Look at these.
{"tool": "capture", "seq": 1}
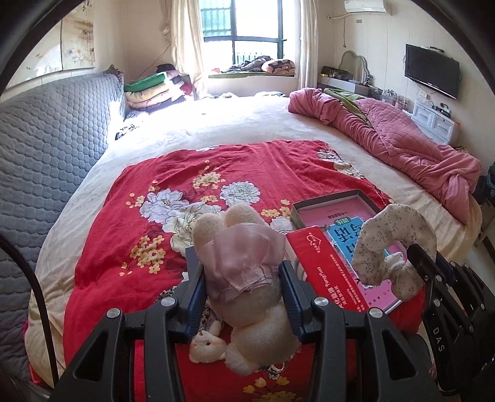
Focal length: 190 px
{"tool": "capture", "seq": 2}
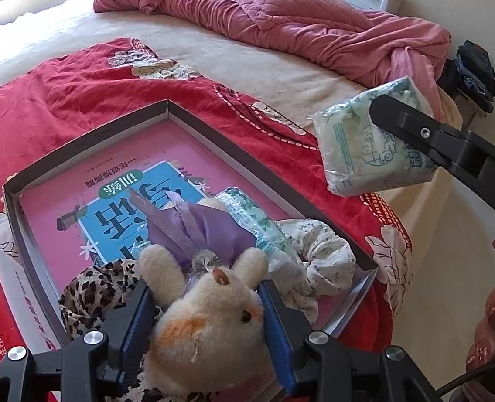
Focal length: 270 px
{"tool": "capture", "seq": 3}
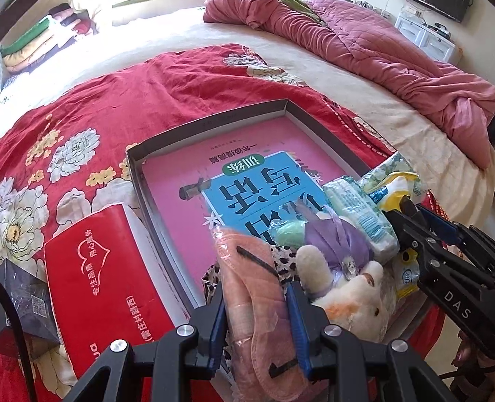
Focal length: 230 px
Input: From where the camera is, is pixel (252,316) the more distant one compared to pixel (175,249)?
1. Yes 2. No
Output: 2
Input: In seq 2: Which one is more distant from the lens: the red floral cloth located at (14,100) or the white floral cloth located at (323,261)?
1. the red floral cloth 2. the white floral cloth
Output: 1
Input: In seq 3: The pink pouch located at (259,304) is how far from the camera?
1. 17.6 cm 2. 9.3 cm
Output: 2
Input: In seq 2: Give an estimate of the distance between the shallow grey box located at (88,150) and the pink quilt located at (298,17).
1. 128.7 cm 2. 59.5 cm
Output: 2
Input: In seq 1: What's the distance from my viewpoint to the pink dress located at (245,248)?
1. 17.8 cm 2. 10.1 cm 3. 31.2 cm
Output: 2
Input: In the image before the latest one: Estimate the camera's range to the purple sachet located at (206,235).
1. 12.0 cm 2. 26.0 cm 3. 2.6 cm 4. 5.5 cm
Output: 1
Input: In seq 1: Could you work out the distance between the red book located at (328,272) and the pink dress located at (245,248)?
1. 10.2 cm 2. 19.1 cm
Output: 2
